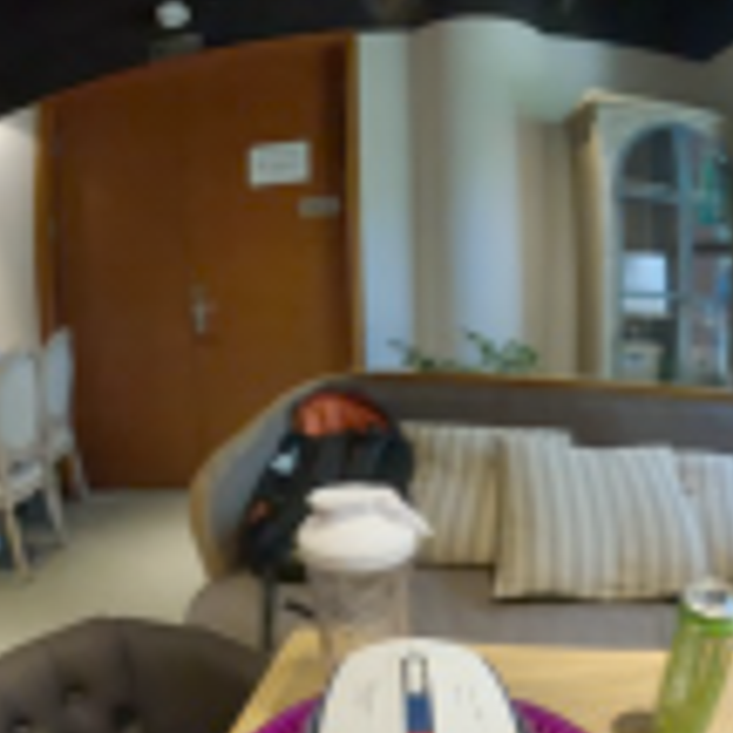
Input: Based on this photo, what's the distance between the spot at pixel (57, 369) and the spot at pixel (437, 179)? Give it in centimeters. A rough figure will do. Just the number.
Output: 217
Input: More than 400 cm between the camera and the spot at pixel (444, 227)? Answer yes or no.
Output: no
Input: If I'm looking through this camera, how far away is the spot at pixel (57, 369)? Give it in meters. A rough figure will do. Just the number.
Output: 2.90
